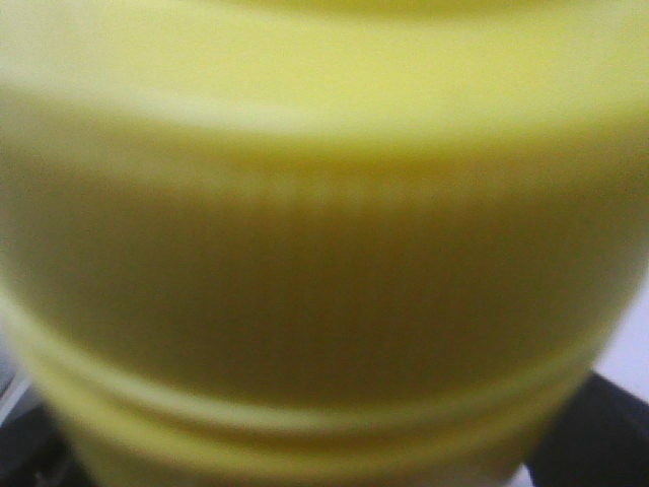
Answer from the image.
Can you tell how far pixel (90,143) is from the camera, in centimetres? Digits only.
20.5
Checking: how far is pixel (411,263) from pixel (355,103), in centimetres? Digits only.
7.4
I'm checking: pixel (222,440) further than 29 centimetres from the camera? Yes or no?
No
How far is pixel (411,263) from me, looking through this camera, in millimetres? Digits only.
176
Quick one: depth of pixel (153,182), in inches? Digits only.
7.7
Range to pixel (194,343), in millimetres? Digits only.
166
